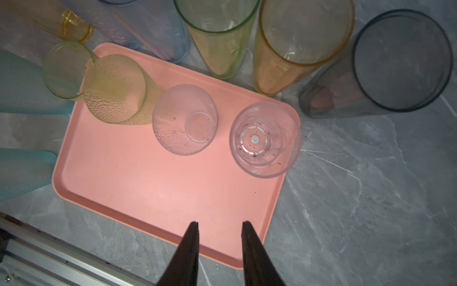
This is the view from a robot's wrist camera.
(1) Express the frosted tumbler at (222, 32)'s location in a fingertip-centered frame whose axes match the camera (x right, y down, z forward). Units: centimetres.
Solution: (-0.1, -14.0, 4.8)
